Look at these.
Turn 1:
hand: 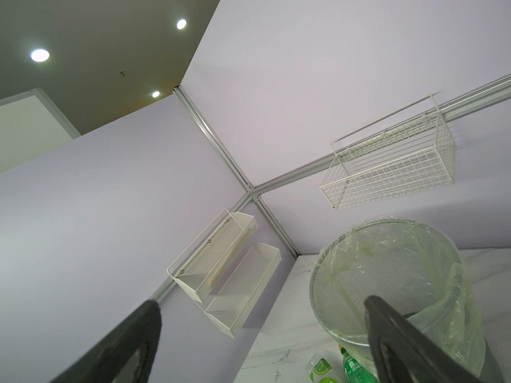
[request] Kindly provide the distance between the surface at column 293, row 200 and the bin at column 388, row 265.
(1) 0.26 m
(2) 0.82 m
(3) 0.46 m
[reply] 3
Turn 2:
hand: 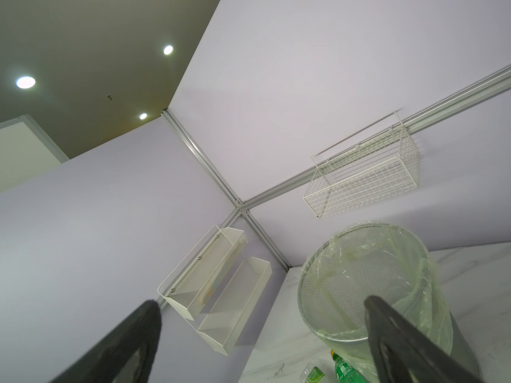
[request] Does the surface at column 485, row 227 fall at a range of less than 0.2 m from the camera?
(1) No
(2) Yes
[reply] 1
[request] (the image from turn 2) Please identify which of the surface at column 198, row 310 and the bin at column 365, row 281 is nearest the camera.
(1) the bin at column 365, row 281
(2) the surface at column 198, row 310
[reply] 1
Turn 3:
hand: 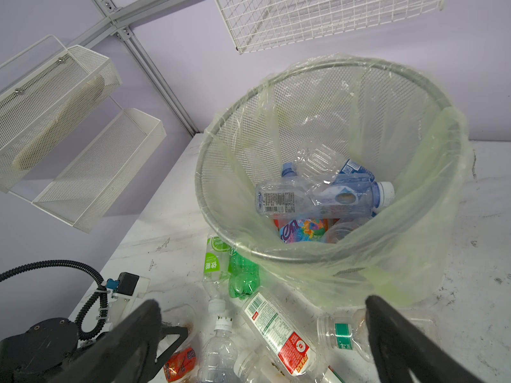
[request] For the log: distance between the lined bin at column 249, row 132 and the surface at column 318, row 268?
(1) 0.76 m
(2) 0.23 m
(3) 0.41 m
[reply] 2
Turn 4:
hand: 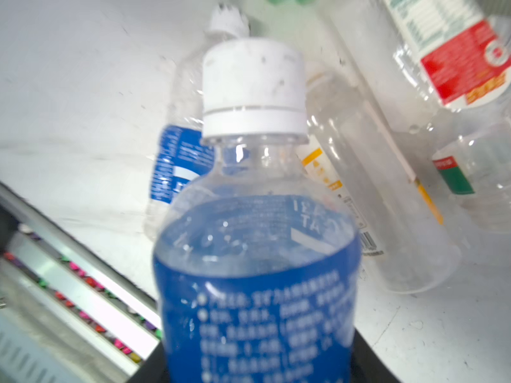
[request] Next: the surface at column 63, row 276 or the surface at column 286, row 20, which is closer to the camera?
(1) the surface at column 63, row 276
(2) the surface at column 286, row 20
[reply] 2
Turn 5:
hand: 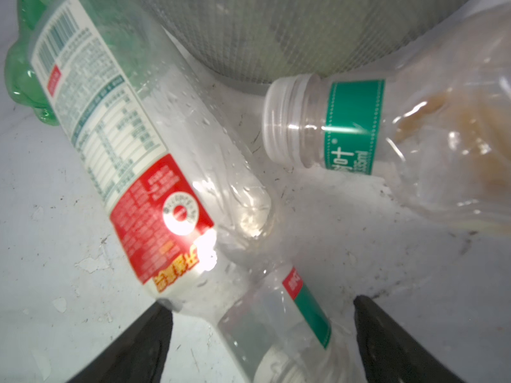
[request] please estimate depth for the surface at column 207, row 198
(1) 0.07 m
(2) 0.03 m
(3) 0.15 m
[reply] 1
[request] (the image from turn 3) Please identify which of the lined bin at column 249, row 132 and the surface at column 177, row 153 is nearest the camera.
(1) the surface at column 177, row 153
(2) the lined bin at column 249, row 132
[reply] 2
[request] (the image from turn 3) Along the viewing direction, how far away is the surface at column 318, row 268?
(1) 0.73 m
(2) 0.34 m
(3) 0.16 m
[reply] 3
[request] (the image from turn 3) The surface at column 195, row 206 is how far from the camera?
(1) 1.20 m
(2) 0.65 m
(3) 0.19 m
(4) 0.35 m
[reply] 2
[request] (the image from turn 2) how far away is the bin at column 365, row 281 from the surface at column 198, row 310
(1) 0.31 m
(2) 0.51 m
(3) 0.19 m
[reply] 2
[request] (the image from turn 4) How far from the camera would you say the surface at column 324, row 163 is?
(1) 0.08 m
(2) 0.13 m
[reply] 2
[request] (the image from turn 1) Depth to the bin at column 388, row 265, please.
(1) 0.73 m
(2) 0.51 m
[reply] 2
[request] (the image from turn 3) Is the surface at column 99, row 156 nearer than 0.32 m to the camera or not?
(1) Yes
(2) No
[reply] 2
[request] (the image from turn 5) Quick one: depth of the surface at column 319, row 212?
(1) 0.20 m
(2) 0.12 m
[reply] 2
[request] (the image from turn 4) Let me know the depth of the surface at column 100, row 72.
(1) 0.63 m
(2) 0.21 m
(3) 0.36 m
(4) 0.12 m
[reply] 2
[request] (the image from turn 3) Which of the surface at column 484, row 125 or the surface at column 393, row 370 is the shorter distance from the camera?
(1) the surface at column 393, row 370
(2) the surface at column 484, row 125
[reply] 1
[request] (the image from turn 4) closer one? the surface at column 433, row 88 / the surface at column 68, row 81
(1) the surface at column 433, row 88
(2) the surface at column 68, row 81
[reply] 1
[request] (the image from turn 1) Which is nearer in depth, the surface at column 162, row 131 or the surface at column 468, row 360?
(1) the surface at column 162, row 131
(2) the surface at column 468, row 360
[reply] 2
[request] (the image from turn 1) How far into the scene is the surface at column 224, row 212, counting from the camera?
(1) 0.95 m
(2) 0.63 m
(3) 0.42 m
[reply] 1
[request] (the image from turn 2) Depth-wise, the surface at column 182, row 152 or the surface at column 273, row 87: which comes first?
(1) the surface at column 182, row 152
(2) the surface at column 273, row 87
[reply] 2
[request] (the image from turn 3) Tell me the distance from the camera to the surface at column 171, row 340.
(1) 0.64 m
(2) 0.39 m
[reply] 2
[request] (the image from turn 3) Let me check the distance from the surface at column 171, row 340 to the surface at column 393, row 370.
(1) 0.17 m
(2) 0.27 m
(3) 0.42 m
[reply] 3
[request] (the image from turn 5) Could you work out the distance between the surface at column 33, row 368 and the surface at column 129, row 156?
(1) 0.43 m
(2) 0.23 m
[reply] 2
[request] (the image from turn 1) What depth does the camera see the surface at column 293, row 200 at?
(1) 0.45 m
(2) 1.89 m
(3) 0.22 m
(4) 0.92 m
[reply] 4
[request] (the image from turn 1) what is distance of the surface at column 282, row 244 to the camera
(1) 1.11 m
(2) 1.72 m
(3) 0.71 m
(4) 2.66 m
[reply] 1
